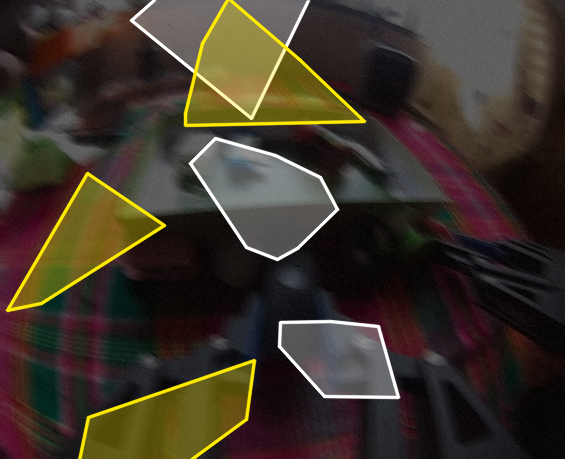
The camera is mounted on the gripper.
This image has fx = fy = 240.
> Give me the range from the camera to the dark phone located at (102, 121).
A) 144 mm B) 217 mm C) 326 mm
B
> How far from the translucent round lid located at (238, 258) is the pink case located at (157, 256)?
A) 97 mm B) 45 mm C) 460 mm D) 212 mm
B
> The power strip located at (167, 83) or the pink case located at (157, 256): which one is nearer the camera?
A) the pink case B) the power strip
A
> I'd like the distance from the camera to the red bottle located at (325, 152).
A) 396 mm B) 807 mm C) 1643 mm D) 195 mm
D
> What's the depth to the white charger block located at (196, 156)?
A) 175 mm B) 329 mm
A
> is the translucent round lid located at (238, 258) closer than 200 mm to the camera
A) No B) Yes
B
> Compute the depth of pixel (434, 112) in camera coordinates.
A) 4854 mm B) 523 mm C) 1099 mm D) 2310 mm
B
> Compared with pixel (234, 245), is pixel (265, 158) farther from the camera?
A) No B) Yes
B
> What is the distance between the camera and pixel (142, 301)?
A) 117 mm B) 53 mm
A
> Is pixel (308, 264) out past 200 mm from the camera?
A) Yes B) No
B
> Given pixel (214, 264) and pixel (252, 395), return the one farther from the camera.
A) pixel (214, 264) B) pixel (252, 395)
A
